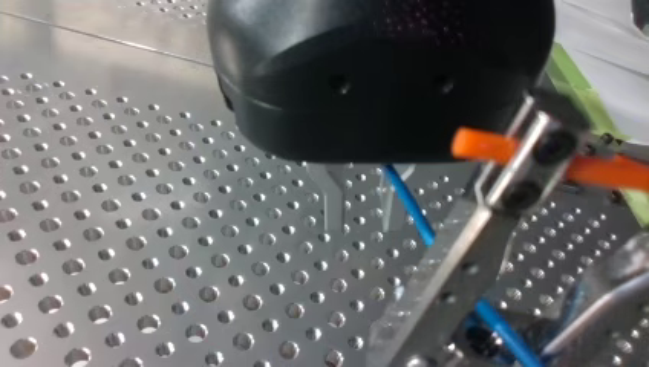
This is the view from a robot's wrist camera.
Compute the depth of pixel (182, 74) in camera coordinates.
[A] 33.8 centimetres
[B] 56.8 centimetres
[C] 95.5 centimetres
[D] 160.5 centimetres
[A]
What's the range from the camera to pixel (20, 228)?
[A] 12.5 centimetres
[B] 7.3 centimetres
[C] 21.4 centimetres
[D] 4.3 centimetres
[C]
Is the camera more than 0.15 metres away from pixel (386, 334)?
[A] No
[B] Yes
[A]
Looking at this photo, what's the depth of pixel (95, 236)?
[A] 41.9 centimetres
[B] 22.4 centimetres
[B]
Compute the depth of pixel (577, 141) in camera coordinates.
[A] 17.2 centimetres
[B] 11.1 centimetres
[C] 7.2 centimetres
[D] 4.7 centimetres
[D]
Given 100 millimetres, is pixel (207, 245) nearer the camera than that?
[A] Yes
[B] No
[B]
